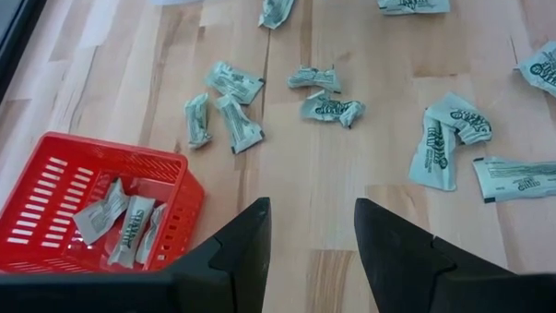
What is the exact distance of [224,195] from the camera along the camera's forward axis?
25.6 centimetres

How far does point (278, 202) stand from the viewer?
24.1 cm

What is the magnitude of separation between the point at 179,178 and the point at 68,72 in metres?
0.284

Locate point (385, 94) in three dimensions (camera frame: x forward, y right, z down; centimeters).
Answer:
(24.9, 9.1, -5.2)

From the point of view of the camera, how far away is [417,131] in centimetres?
23.0

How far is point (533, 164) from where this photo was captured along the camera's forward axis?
198mm

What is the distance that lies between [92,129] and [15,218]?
115mm

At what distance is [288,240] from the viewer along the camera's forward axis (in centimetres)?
22.7

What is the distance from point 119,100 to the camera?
333mm

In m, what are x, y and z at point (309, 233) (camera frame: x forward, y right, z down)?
(0.225, 0.024, 0.058)

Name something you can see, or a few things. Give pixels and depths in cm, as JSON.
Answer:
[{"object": "red basket", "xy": [44, 183], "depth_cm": 26.1}]

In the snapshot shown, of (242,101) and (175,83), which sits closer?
(242,101)

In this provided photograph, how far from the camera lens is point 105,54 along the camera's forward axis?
369 mm

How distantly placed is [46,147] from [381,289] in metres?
0.291

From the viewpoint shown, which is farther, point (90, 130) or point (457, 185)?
point (90, 130)

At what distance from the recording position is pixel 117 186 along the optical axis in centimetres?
27.4

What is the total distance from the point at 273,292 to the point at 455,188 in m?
0.151

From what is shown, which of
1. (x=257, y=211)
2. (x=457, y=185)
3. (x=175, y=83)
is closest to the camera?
(x=257, y=211)
